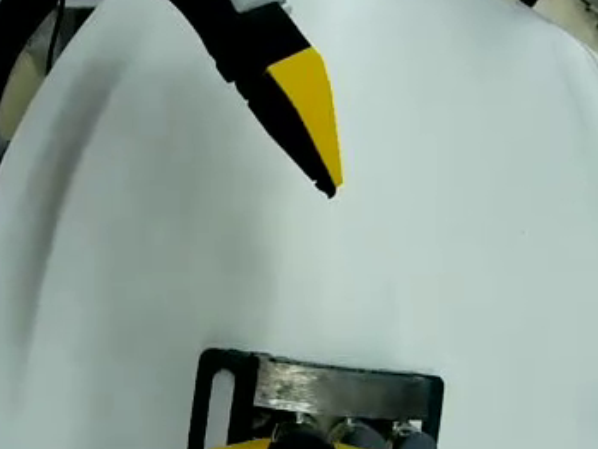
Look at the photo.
Query: Is distance camera to the dark rubber stopper near (300, 448) smaller than 20 centimetres?
Result: yes
Query: Distance from camera to the point at (17, 335): does it exceed 40 centimetres?
Result: no
Query: how about the point at (28, 393), is it farther than 9 centimetres from the camera
Result: yes
Query: Depth to the point at (125, 107), please. Roughly is fine.
Result: about 22 centimetres
Query: What depth does the camera see the point at (251, 232) at? Roughly is fine.
Result: about 20 centimetres
